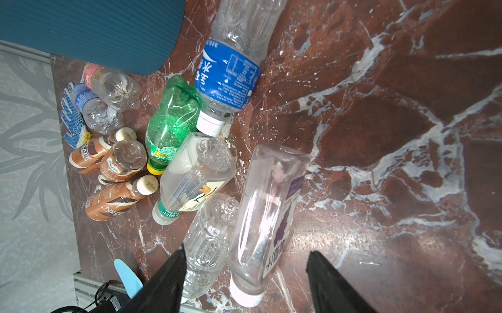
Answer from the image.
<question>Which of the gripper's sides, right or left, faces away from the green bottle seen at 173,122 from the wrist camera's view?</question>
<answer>right</answer>
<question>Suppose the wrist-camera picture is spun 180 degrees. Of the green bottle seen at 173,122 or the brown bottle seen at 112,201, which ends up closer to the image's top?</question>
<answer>the brown bottle</answer>
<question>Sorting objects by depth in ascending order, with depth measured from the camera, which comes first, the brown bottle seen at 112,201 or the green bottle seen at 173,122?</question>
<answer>the green bottle</answer>
